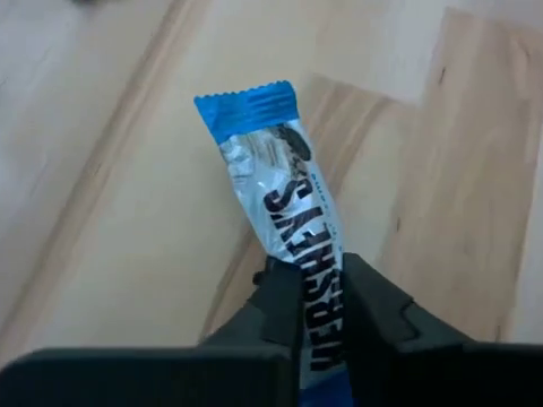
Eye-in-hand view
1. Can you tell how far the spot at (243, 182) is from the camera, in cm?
10 cm
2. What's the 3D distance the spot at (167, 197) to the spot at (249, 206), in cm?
3 cm
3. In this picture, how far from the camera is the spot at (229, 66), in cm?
13 cm
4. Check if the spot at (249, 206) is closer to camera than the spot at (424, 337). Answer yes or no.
no
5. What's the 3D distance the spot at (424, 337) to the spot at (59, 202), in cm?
11 cm
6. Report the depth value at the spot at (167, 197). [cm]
12 cm
